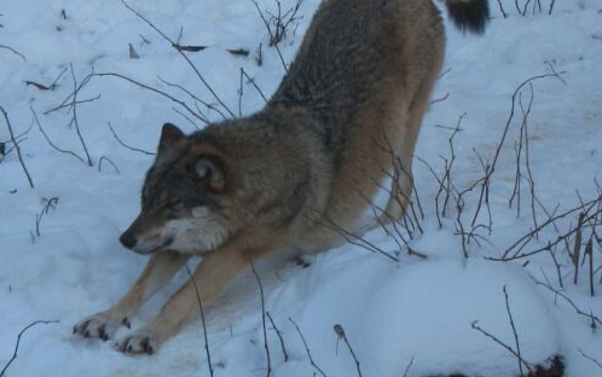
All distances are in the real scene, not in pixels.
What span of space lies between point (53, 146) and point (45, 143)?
13.9 inches

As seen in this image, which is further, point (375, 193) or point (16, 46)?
point (16, 46)

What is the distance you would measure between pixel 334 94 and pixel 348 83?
106 mm

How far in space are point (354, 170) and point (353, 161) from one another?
55 mm

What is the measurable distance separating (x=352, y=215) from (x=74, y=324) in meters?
1.76

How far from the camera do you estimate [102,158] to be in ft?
19.5

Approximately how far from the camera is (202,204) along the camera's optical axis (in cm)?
477

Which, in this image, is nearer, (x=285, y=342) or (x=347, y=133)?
(x=285, y=342)

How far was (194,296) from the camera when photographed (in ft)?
15.1

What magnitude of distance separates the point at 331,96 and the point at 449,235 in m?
1.48

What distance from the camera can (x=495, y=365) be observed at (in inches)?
149

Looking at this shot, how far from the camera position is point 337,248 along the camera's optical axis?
5.06m

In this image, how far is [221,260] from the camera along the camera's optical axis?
4827 mm

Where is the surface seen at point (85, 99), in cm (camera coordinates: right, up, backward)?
(-147, 61, -657)

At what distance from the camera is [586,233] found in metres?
4.96

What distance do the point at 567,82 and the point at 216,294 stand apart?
328 cm

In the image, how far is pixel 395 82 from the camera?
564 cm

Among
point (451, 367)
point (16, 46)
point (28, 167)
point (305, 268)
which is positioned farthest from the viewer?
point (16, 46)

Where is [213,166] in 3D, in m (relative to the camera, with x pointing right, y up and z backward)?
(-0.43, 0.11, -4.73)

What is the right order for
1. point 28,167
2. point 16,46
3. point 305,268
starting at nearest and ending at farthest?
point 305,268
point 28,167
point 16,46

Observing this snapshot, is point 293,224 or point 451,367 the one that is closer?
point 451,367

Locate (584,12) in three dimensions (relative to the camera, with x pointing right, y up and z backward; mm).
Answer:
(2178, 1352, -7499)

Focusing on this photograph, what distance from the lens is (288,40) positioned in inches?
291
